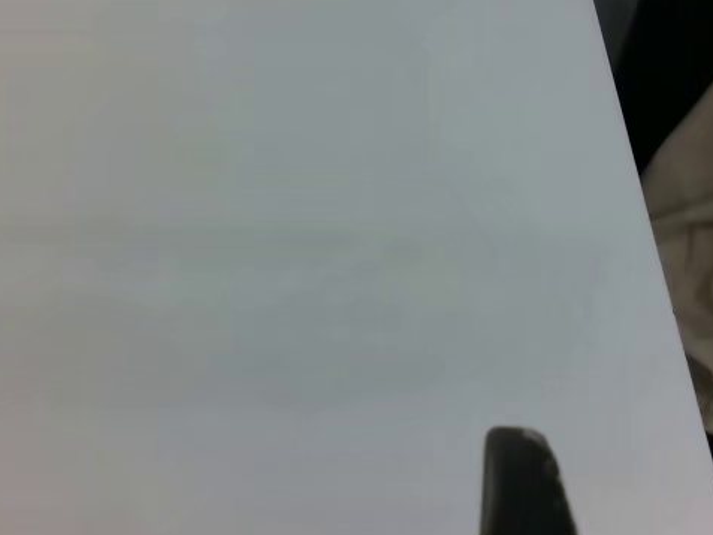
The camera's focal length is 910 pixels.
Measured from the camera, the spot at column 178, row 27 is 60.9 cm away.
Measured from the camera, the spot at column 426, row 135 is 58.7 cm away.
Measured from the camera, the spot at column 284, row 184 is 55.6 cm away.
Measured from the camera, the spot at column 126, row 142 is 55.8 cm away.
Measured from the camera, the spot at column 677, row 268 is 79.4 cm away.
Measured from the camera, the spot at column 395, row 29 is 63.1 cm away.
